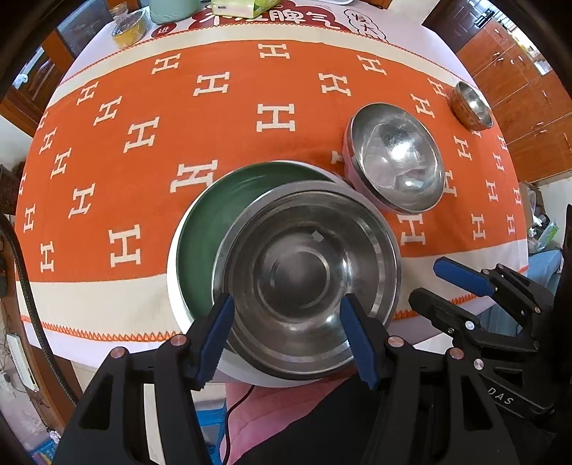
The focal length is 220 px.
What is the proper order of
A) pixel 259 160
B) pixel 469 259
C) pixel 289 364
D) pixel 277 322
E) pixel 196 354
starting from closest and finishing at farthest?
pixel 196 354 < pixel 289 364 < pixel 277 322 < pixel 259 160 < pixel 469 259

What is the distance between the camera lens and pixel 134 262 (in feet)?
0.657

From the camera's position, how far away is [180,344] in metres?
0.072

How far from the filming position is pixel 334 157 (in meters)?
0.238

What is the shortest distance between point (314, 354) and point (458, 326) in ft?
0.360

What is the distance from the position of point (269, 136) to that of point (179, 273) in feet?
0.577

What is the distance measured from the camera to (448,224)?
255mm

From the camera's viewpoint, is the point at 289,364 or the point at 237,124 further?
the point at 237,124

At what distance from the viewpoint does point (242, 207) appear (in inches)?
7.05

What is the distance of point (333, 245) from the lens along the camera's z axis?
188 mm

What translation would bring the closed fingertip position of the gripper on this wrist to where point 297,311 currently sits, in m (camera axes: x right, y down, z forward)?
(0.012, 0.024, 0.053)

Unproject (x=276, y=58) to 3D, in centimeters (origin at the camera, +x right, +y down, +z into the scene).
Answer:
(-1.2, -27.8, 24.7)

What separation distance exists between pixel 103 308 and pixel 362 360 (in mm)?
276

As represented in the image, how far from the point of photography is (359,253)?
181 mm

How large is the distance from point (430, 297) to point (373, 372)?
8.4cm

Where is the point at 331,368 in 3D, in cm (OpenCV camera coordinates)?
(3.5, 9.5, 14.4)

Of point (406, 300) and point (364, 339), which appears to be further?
point (406, 300)

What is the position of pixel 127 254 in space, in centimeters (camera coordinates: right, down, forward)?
(-17.5, 1.3, 20.0)

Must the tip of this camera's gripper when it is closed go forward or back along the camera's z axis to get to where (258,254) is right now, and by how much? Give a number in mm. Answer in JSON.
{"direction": "forward", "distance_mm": 42}

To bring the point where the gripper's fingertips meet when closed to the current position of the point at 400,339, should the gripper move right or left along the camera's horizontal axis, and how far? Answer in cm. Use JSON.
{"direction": "right", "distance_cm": 4.7}

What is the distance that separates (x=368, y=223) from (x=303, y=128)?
14.9 cm

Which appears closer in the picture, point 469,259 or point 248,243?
point 248,243

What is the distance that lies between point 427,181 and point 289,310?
196 millimetres

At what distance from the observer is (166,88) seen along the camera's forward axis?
0.727 feet

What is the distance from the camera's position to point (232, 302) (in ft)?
0.379

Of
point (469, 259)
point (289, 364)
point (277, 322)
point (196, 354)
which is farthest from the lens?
point (469, 259)

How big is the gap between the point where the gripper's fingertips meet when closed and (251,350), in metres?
0.048
